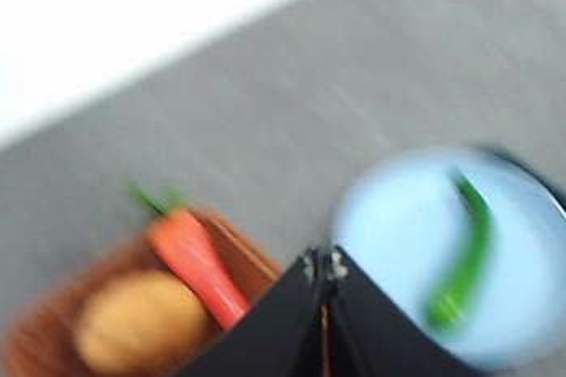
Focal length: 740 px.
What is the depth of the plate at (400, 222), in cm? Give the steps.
Actual size ≈ 23.3 cm
Edge pixels: (385, 160), (563, 339)
Size in the image = √((563 − 385)² + (339 − 160)²) = 252 px
Distance from the camera = focal length × actual size / size in the image = 740 × 23.3 / 252 = 68.4 cm
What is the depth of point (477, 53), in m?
0.83
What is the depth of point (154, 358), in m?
0.56
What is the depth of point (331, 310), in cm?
10.8
